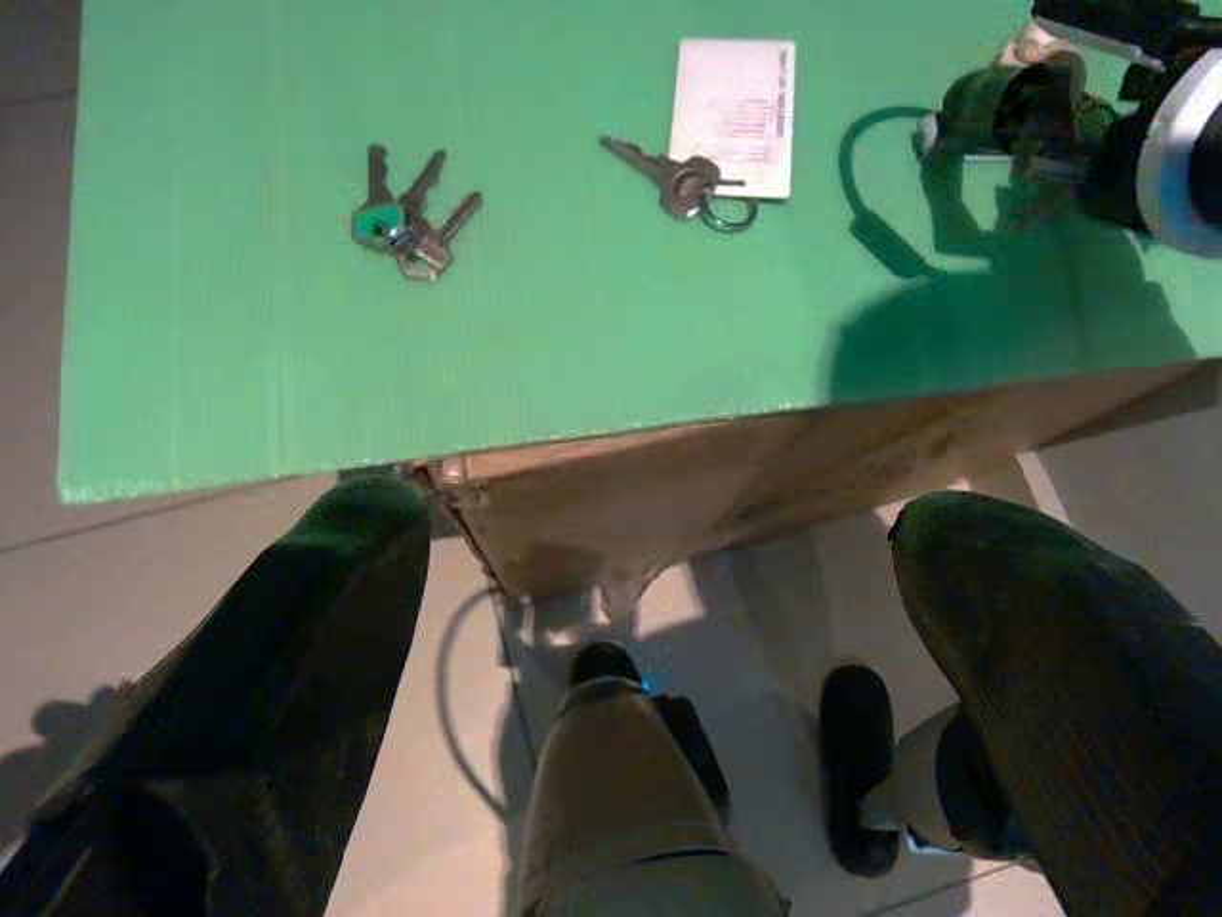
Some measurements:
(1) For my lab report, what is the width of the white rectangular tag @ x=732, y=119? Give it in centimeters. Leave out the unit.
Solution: 5.0
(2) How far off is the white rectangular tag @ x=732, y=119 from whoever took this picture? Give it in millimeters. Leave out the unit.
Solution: 322
